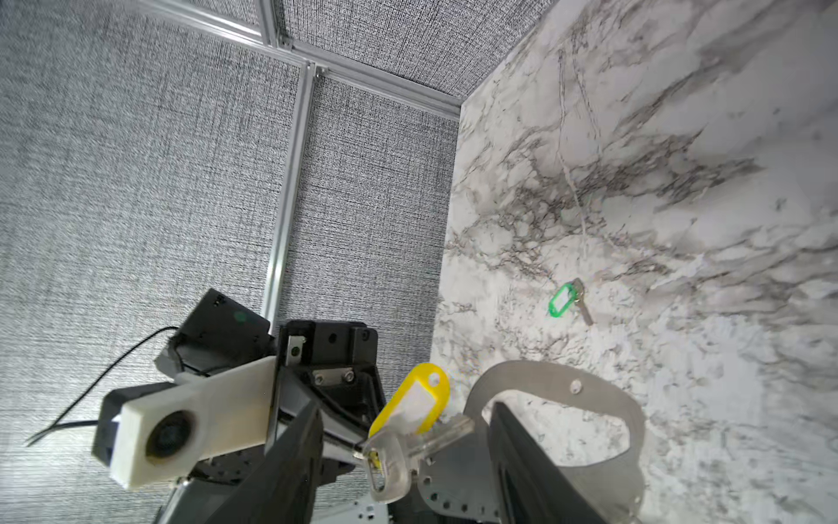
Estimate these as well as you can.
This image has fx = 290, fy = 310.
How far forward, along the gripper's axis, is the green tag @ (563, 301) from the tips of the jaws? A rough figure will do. 9 in.
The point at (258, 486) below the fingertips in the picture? Yes.
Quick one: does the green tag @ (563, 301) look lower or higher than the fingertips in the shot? Higher.
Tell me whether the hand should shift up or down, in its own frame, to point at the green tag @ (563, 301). Down.
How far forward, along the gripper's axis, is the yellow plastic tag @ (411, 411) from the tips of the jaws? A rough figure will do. 1 in.
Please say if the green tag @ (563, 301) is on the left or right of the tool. Right.
